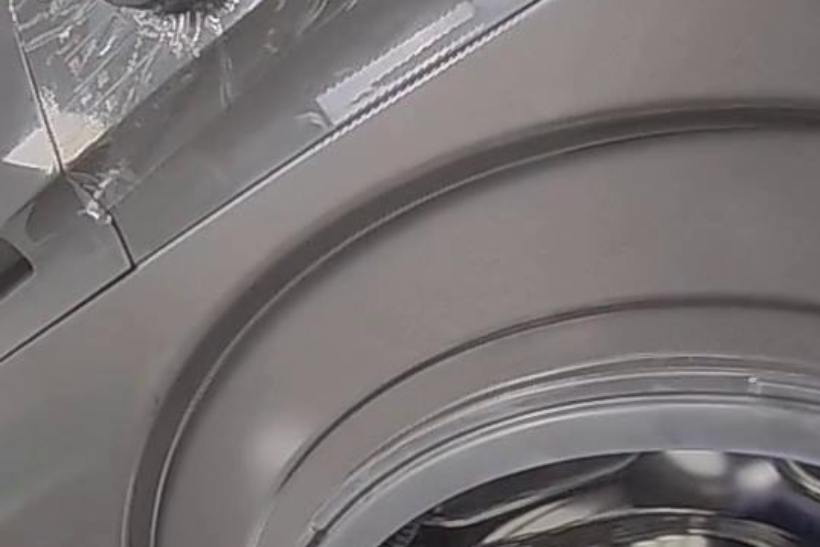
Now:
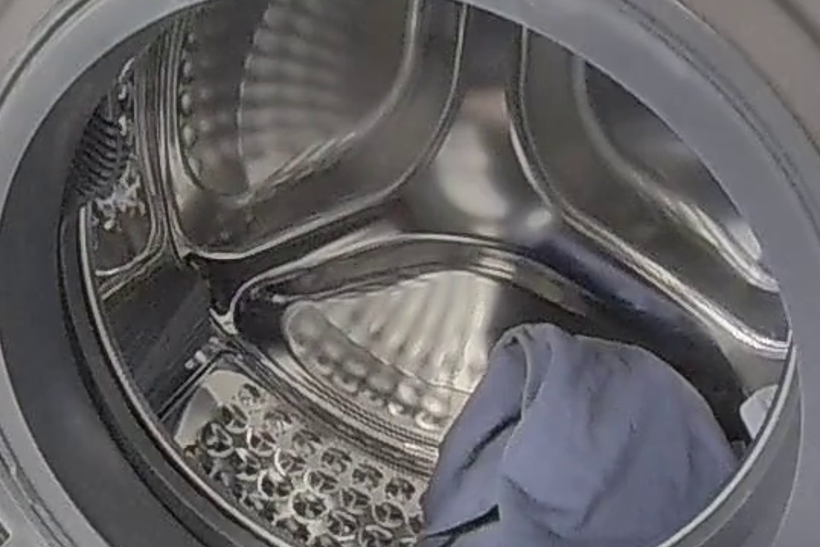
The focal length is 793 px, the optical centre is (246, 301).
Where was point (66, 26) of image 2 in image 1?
[408, 463]
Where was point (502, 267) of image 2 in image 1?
[728, 530]
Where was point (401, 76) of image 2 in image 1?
hidden
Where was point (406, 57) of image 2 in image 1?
hidden
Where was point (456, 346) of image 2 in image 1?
out of view
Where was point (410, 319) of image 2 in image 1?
out of view
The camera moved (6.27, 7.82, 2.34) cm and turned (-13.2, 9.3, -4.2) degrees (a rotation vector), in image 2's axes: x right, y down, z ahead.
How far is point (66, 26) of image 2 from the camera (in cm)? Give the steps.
Match in image 1: (408, 463)
Lens distortion: too large to triangulate
Depth ~ 22.8 cm
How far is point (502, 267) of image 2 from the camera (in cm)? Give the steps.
Match in image 1: (728, 530)
Lens distortion: too large to triangulate
Depth ~ 50.1 cm
